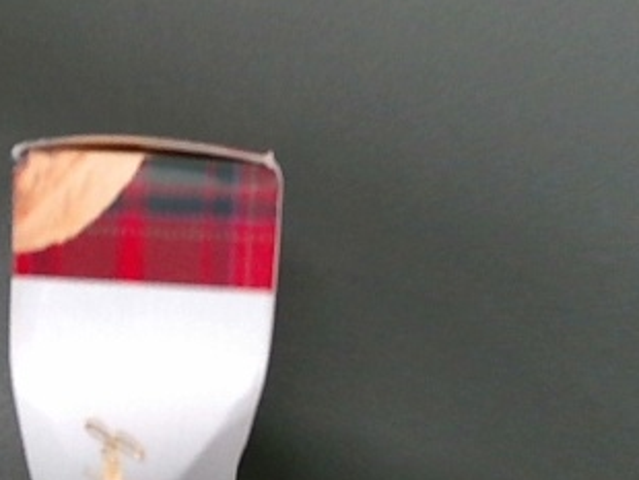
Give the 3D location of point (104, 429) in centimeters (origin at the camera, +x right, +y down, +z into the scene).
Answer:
(-3.1, 2.8, 11.2)

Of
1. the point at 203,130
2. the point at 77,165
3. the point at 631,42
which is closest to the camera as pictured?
the point at 77,165

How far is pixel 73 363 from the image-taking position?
112 millimetres

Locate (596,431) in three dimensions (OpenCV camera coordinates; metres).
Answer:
(0.077, 0.054, 0.232)

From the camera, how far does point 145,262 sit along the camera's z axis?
11.4cm

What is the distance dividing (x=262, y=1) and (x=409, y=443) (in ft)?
0.42

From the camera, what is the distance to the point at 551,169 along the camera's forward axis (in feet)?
0.79

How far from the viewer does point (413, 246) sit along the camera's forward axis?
0.767 feet

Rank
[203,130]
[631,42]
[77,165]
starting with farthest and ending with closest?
[631,42] → [203,130] → [77,165]

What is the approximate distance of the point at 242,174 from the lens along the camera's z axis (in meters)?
0.12

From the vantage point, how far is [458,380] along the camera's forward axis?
0.23 meters

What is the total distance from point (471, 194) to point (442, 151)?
0.050 ft

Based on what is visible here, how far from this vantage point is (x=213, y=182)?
117 mm

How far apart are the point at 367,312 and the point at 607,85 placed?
9.4 centimetres

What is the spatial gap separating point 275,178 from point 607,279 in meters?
0.14

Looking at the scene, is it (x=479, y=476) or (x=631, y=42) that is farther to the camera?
(x=631, y=42)

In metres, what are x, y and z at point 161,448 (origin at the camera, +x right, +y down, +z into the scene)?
(-0.023, 0.031, 0.114)

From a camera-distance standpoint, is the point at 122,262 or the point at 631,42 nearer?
the point at 122,262

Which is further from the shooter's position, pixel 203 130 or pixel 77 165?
pixel 203 130

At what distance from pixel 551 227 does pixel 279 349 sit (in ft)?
0.28

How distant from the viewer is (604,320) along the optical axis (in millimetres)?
237

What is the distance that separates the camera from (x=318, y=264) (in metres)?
0.22
